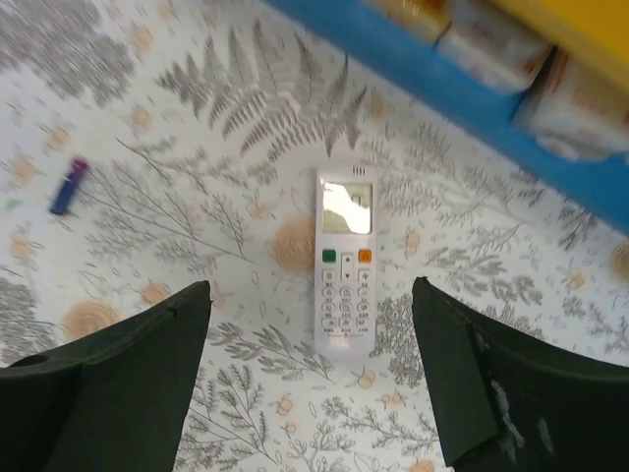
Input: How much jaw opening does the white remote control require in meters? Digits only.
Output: 0.044
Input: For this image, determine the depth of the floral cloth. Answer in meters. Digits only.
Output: 0.289
